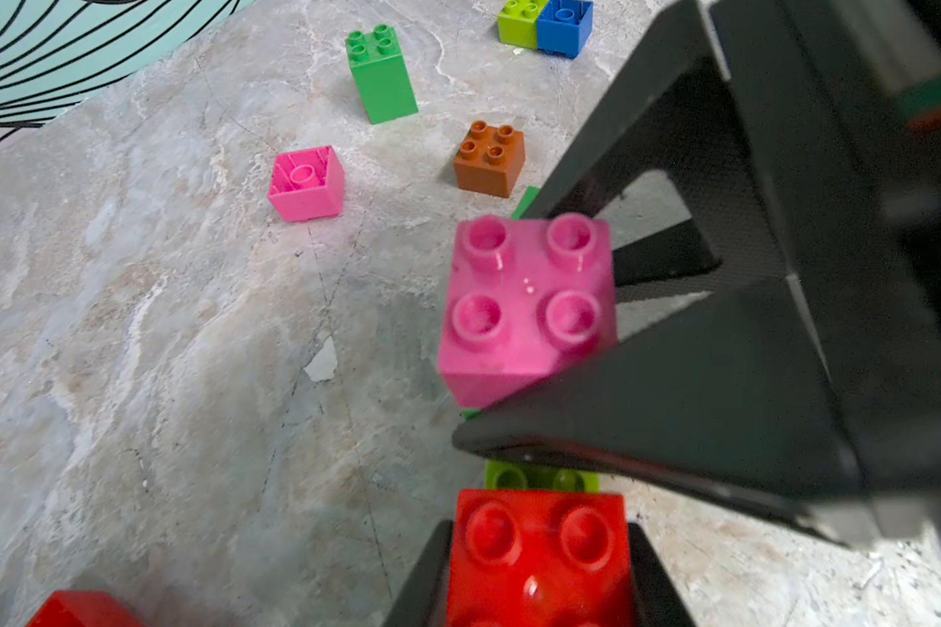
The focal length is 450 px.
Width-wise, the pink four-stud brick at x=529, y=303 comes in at 3 cm.
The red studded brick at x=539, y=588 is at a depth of 7 cm.
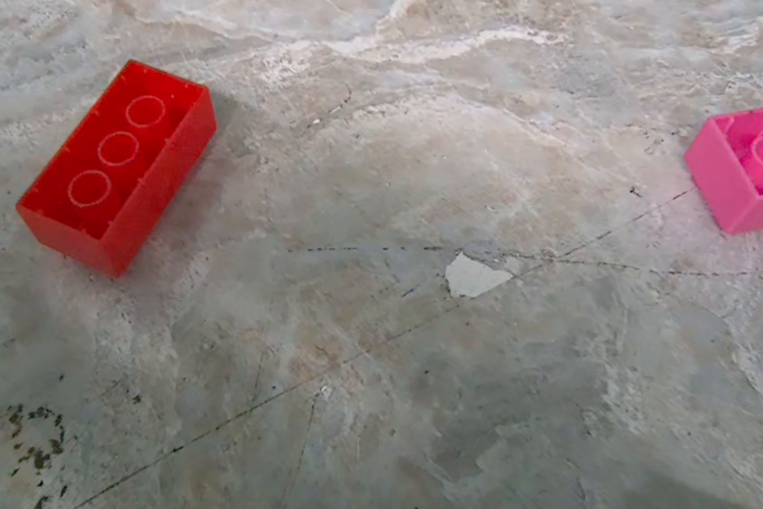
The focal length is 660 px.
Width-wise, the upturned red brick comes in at 4 cm.
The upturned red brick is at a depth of 21 cm.
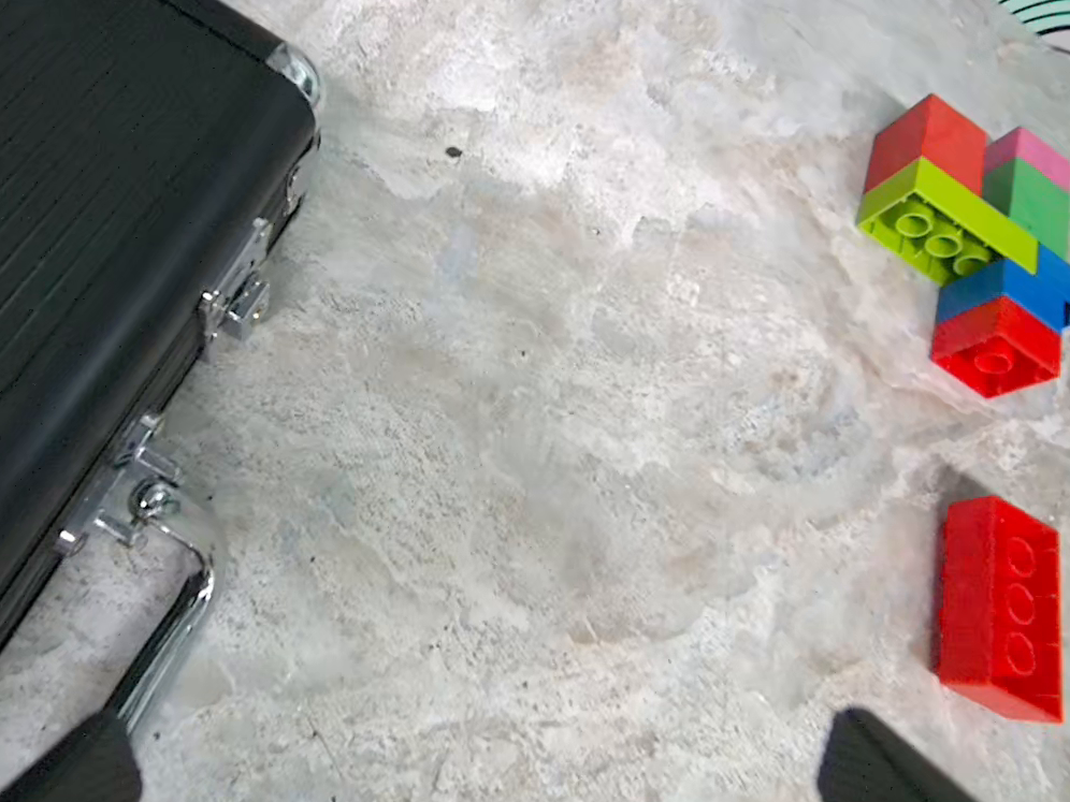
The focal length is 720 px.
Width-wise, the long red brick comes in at 4 cm.
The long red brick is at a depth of 25 cm.
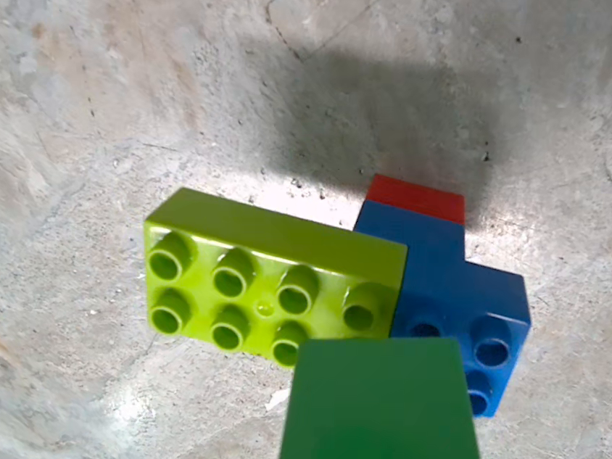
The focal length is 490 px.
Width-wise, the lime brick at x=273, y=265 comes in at 3 cm.
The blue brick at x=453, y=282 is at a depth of 12 cm.
